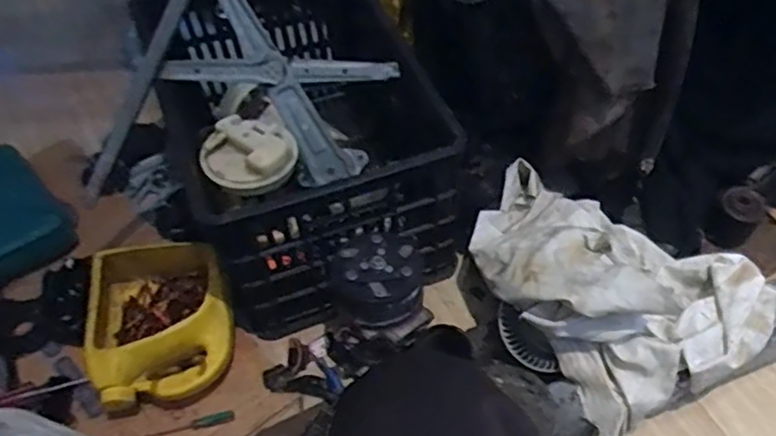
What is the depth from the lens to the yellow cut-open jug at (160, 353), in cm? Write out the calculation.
Opposite edges: (159, 243), (159, 406)
Actual span across the line of sight ≈ 21.9 cm
Apparent span = 406 − 243 = 163 px
Focal length ≈ 640 px
Depth = focal length × actual span ÷ apparent span = 640 × 21.9 ÷ 163 = 86.0 cm
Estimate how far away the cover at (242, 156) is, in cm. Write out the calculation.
Opposite edges: (198, 156), (299, 156)
Actual span across the line of sight ≈ 12.9 cm
Apparent span = 299 − 198 = 101 px
Depth = focal length × actual span ÷ apparent span = 640 × 12.9 ÷ 101 = 81.7 cm
